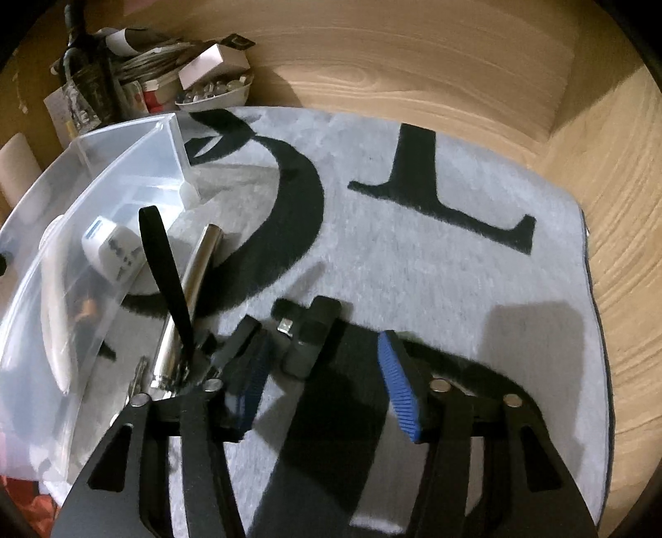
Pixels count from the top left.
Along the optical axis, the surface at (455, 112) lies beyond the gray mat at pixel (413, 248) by ten centimetres.
